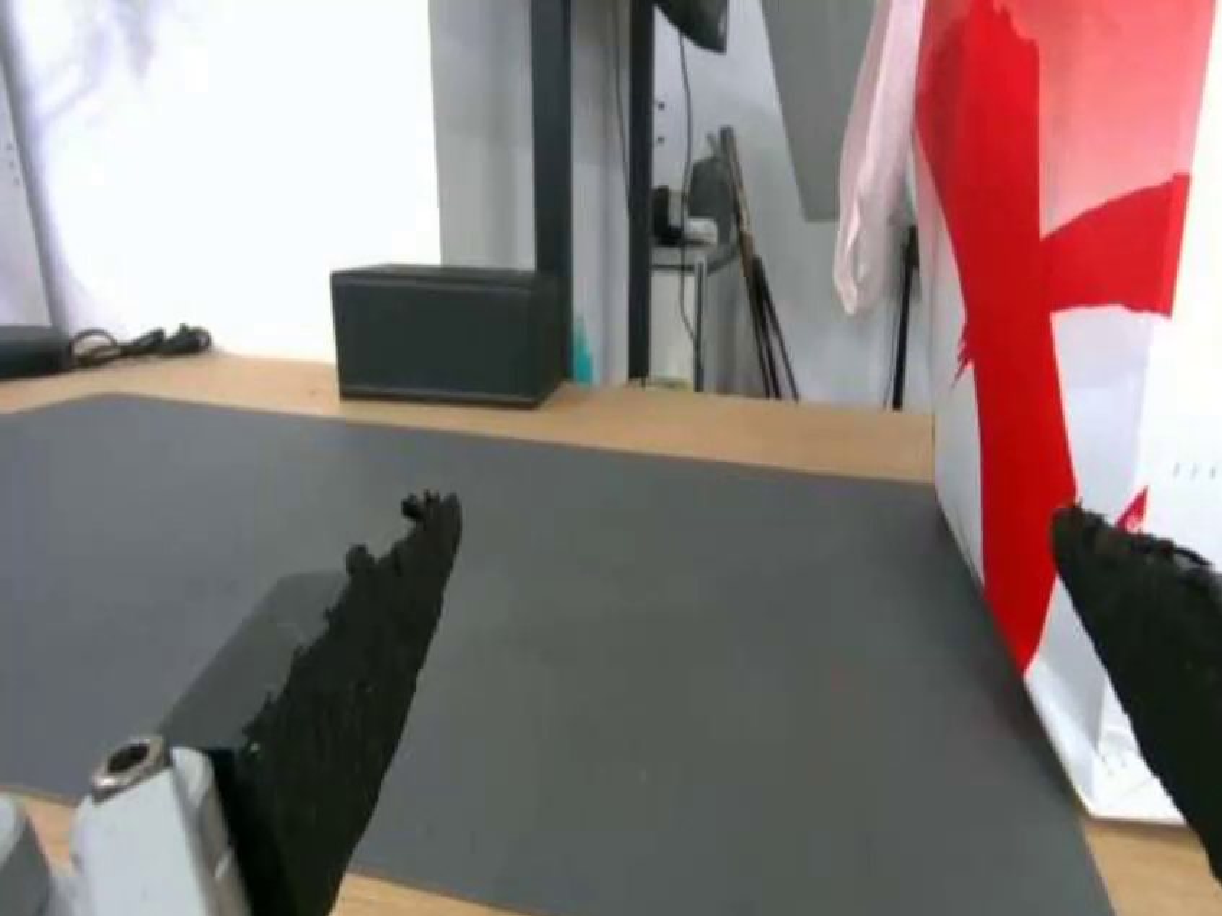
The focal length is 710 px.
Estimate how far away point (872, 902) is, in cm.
21.7
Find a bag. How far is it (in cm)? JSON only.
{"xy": [1152, 178], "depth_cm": 20.6}
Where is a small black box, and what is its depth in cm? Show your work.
Pixel: (426, 333)
Edge pixels: (335, 328), (561, 341)
Span in the image = sqrt((561 - 335)^2 + (341 - 328)^2) = 226 px
True span ≈ 21.6 cm
Depth = focal length * true span / span in the image = 710 * 21.6 / 226 = 67.9 cm
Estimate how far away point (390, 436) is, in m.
0.605
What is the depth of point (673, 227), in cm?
203.9
